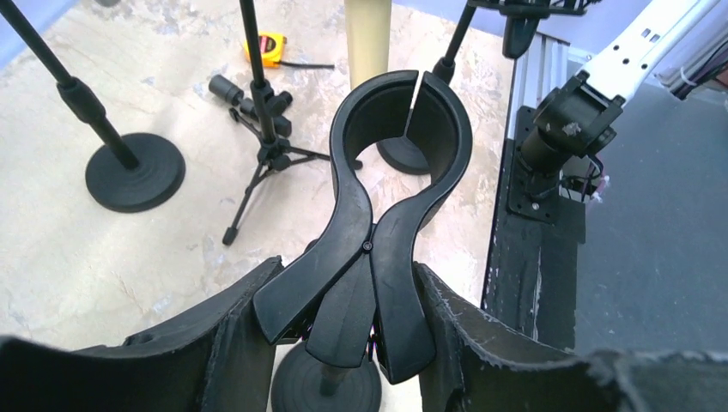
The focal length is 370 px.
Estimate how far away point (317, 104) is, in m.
0.55
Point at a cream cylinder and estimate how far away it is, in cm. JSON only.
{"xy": [370, 42], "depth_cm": 26.8}
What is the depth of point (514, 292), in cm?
45.1
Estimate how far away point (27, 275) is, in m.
0.39
